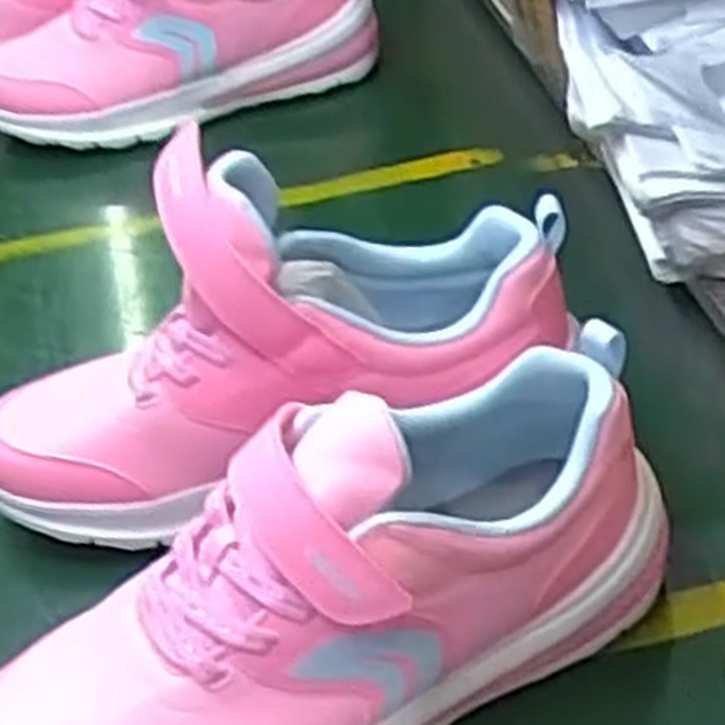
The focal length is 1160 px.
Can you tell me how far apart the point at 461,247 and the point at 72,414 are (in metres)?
0.18

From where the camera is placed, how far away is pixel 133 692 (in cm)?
39.3

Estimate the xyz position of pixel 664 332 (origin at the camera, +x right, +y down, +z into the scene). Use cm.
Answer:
(15.1, -1.5, 57.5)

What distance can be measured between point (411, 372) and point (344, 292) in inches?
2.43

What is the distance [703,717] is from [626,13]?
33.3 cm

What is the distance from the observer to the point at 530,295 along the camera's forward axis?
0.47 metres

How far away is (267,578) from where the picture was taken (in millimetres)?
382

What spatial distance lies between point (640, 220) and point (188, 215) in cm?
23.7

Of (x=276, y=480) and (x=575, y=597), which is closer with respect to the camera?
(x=276, y=480)

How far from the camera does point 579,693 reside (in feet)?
1.47

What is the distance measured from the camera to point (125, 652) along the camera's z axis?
400 mm

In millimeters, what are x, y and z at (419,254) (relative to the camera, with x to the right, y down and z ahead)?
(25, -48, 512)

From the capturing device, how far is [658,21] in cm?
57.1

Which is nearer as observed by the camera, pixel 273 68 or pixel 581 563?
pixel 581 563

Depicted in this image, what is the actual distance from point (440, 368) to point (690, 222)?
153mm

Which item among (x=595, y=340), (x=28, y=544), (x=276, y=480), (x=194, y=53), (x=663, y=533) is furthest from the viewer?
(x=194, y=53)

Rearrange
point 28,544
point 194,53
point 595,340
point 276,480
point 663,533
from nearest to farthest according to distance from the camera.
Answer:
point 276,480, point 595,340, point 663,533, point 28,544, point 194,53

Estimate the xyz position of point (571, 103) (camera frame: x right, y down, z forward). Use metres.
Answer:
(0.104, -0.129, 0.572)

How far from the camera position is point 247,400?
471mm

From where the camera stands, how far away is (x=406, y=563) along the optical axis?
377 mm

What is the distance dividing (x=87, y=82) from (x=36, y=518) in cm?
33.2

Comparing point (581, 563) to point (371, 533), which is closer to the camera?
point (371, 533)

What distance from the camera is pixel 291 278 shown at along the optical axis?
47.7 centimetres
